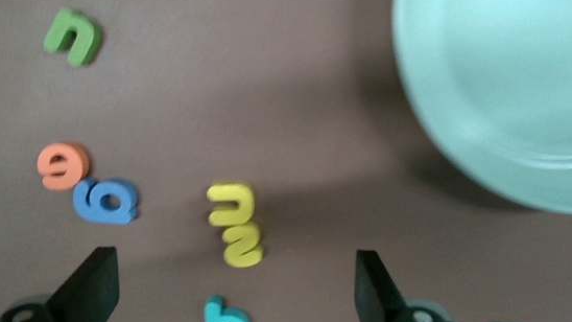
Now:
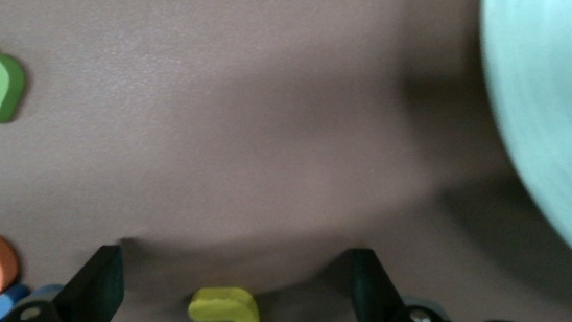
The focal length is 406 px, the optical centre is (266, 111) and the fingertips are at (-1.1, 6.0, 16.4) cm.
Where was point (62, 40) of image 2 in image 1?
[126, 8]
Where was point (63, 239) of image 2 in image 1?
[121, 147]
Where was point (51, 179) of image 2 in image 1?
[116, 106]
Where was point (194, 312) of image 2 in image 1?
[211, 193]
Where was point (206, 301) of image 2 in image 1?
[220, 186]
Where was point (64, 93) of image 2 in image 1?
[127, 47]
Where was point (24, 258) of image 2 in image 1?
[94, 160]
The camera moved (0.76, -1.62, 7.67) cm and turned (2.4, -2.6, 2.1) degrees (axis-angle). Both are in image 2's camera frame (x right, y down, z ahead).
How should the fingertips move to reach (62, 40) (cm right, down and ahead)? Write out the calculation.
In image 1: (126, 8)
Lens distortion: small
With the camera's turn undone = (126, 8) rotated by (-2.4, 2.6, -2.1) degrees = (144, 32)
Parallax in x = 144 − 62 = 82 px
Pixels from centre = 144 − 266 = -122 px
Depth = (focal length × move right − pixels from centre × move ahead) / parallax = (406 × 0.76 − (-122) × 7.67) / 82 = (308.56 − (-935.74)) / 82 = 1244.3 / 82 = 15.2 cm
Right of the camera = (x − centre x) × depth / focal length = (62 − 266) × 15.2 / 406 = -7.6 cm
Down from the camera = (y − centre y) × depth / focal length = (40 − 111) × 15.2 / 406 = -2.7 cm
From the fingertips = (right, down, depth) − fingertips = (-7.6, -2.7, 15.2) − (-1.1, 6.0, 16.4) = (-6.5, -8.7, -1.2) cm
Is that point where the fingertips would close? no
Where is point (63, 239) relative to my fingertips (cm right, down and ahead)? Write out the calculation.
In image 1: (121, 147)
Lens distortion: small
With the camera's turn undone = (121, 147) rotated by (-2.4, 2.6, -2.1) degrees = (143, 168)
Parallax in x = 143 − 63 = 80 px
Pixels from centre = 143 − 266 = -123 px
Depth = (focal length × move right − pixels from centre × move ahead) / parallax = (406 × 0.76 − (-123) × 7.67) / 80 = (308.56 − (-943.41)) / 80 = 1251.97 / 80 = 15.6 cm
Right of the camera = (x − centre x) × depth / focal length = (63 − 266) × 15.6 / 406 = -7.8 cm
Down from the camera = (y − centre y) × depth / focal length = (239 − 111) × 15.6 / 406 = 4.9 cm
From the fingertips = (right, down, depth) − fingertips = (-7.8, 4.9, 15.6) − (-1.1, 6.0, 16.4) = (-6.7, -1.1, -0.8) cm
Is that point where the fingertips would close? no
